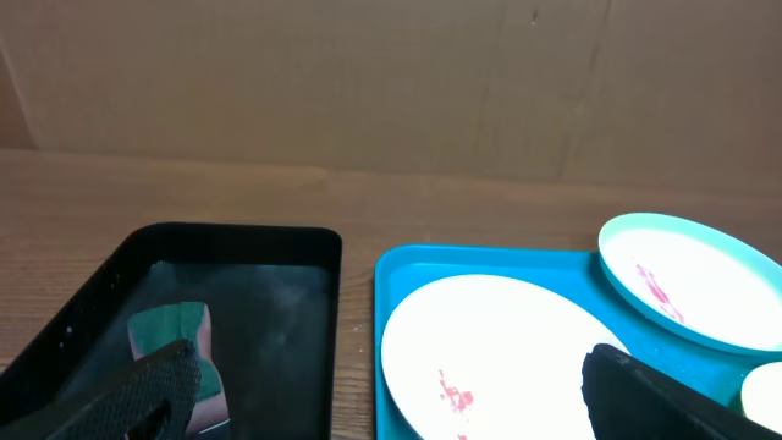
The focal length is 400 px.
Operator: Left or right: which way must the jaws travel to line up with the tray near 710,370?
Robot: I'm going with right.
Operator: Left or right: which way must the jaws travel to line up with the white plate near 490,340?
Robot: I'm going with right.
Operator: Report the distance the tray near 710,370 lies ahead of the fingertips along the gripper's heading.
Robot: About 6.3 in, forward only.
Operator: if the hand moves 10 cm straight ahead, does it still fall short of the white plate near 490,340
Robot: yes
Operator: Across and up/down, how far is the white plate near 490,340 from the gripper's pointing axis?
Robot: You'd move 3.1 in right and 6.1 in down.
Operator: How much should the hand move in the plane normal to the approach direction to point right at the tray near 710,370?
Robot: It's 10.0 in right and 6.8 in down.
